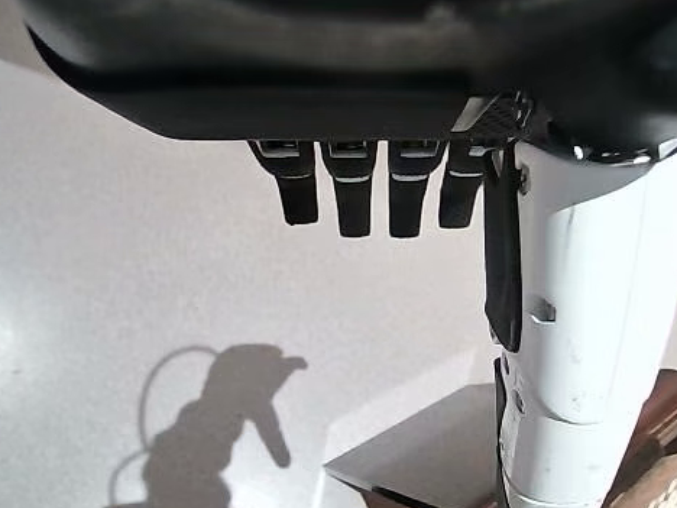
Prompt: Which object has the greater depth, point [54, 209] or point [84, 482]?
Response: point [54, 209]

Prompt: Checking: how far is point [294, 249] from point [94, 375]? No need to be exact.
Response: approximately 31 cm

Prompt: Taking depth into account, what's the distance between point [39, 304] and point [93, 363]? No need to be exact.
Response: approximately 10 cm

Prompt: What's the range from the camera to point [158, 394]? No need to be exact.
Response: approximately 61 cm

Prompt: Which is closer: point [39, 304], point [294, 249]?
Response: point [39, 304]

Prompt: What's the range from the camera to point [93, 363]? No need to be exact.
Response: approximately 61 cm

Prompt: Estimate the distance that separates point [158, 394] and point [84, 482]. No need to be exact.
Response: approximately 12 cm

